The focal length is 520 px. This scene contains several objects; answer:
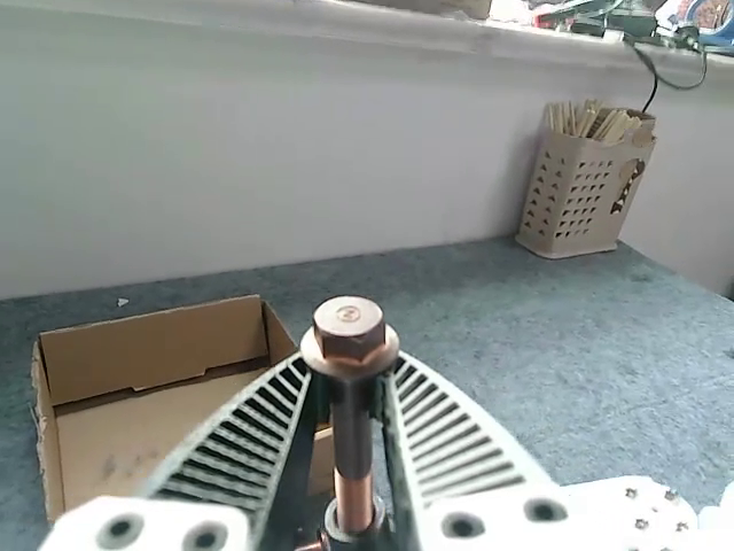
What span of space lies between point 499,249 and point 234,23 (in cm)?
41.7

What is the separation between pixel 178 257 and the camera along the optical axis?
0.51 meters

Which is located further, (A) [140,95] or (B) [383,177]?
(B) [383,177]

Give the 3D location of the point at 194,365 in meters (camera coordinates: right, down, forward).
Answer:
(-0.127, 0.066, 0.381)

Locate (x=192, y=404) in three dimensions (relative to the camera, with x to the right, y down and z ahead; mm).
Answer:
(-122, 91, 364)

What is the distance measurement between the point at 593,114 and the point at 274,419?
2.104ft

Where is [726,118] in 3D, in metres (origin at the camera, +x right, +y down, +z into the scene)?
(0.559, -0.243, 0.804)

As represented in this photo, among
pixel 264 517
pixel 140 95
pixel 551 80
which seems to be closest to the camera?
pixel 264 517

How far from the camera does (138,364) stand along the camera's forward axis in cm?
36.1

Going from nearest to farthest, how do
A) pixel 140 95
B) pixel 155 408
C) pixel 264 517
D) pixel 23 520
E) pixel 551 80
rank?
pixel 264 517 < pixel 23 520 < pixel 155 408 < pixel 140 95 < pixel 551 80

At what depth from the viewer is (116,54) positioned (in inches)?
15.79

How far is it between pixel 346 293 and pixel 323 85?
202 mm

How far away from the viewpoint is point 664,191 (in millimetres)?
819

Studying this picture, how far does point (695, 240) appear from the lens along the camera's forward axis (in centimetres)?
94.1

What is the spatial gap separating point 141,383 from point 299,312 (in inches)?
6.30

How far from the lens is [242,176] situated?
0.50 meters

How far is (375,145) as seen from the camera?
1.801ft

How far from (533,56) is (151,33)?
15.42 inches

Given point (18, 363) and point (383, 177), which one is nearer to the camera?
point (18, 363)

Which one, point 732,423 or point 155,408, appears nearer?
point 155,408

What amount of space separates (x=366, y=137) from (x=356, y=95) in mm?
44

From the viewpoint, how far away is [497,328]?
0.51 meters

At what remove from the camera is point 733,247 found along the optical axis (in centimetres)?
102.6
